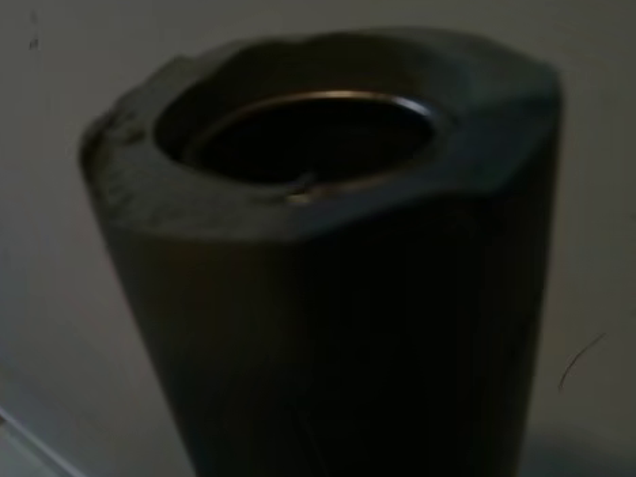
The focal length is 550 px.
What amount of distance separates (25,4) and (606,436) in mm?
469

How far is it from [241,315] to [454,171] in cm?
5.5

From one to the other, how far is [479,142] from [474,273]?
0.028 meters

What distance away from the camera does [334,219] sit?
0.063 metres

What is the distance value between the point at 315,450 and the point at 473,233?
0.158ft

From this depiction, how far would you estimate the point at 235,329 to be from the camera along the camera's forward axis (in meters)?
0.062

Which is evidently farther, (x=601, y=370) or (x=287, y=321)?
(x=601, y=370)

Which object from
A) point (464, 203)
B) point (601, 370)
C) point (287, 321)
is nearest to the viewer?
point (287, 321)

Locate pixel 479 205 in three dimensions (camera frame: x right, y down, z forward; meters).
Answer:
(0.028, -0.006, 0.100)

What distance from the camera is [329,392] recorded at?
0.065 m

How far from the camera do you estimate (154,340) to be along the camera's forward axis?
70mm

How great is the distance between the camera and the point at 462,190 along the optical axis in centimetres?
9.6

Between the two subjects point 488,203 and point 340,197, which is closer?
point 340,197

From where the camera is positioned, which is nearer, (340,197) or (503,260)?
(340,197)

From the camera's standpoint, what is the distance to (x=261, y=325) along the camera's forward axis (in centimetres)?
6.1

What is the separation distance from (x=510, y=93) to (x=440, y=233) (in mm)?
55

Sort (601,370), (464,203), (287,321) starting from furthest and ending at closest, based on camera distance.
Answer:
1. (601,370)
2. (464,203)
3. (287,321)

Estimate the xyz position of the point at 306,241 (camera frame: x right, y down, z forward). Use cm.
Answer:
(-0.1, 0.0, 5.9)

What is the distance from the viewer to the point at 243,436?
0.069 meters

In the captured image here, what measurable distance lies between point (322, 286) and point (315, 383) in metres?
0.012

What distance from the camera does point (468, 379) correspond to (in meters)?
0.098

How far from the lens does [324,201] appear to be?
67 mm

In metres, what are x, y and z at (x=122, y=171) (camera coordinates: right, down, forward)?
(-0.031, -0.010, 0.085)
